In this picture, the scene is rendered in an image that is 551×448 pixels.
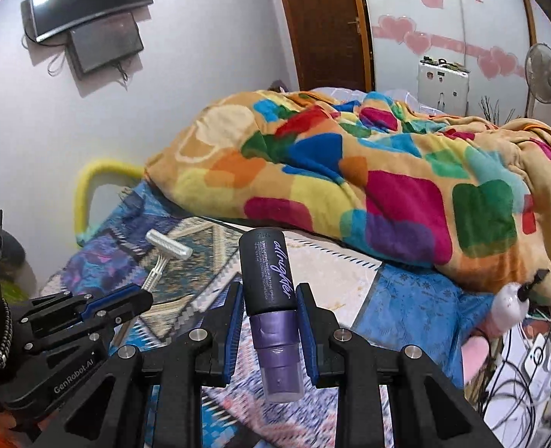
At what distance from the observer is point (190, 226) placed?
477mm

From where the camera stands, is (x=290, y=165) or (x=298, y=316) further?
(x=290, y=165)

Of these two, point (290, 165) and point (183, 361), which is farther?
point (290, 165)

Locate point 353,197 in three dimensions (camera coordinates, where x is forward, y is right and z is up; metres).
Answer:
(0.389, 0.134, 0.046)

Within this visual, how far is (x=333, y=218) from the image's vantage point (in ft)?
1.295

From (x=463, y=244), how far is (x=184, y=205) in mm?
595

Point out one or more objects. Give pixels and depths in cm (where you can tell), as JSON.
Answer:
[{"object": "wooden door", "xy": [326, 32]}, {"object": "black cap", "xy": [271, 305], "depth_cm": 10.4}]

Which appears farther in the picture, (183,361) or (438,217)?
(438,217)

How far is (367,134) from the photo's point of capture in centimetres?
57.2

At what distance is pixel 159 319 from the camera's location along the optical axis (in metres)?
0.322

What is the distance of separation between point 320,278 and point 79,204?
116.3 cm

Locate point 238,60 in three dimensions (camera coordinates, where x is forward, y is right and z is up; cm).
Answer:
(165.0, -30.2, 140.3)

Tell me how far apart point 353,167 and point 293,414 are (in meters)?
0.394

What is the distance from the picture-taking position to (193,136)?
0.635m

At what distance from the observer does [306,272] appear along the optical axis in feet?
1.113

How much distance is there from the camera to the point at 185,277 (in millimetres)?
377

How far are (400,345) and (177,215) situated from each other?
60.2 cm

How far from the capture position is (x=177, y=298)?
347 millimetres
